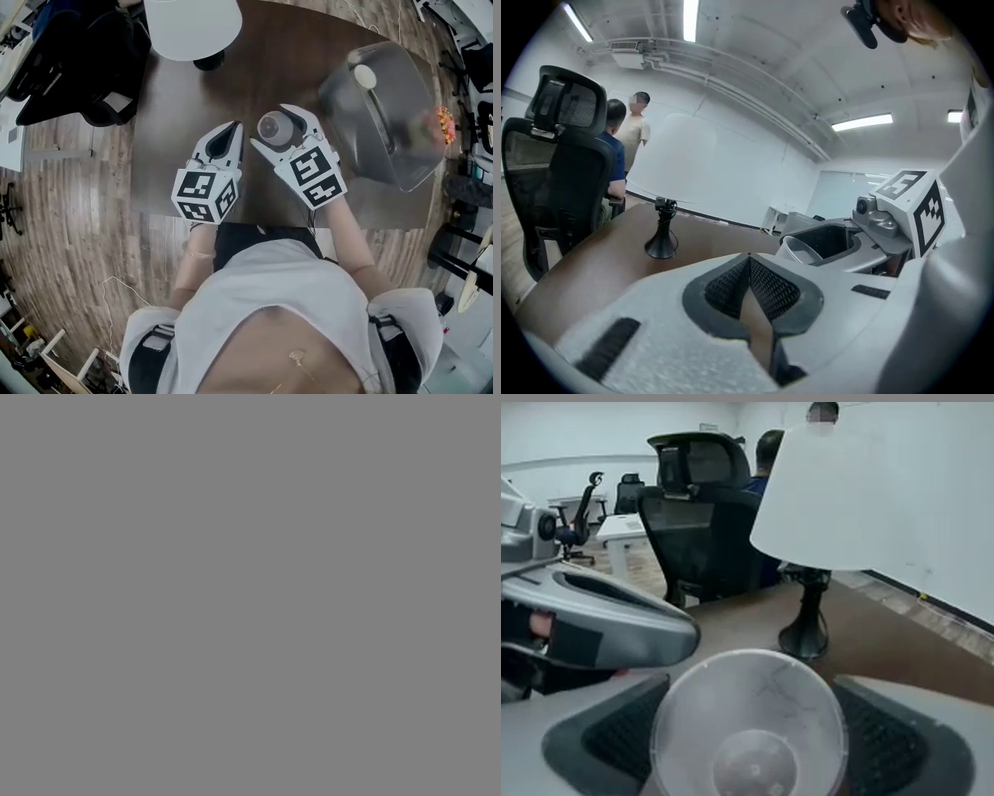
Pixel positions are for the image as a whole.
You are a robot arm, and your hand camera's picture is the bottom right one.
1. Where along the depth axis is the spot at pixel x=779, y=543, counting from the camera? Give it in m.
It's about 0.27 metres away.
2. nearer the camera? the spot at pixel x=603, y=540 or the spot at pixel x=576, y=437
The spot at pixel x=603, y=540 is nearer.
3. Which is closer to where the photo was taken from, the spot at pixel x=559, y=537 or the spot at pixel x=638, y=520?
The spot at pixel x=638, y=520 is nearer.
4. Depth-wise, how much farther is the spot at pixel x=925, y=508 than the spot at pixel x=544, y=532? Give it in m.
1.71 metres farther.
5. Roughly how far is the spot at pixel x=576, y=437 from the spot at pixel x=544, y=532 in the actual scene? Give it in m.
Roughly 4.96 metres in a straight line.
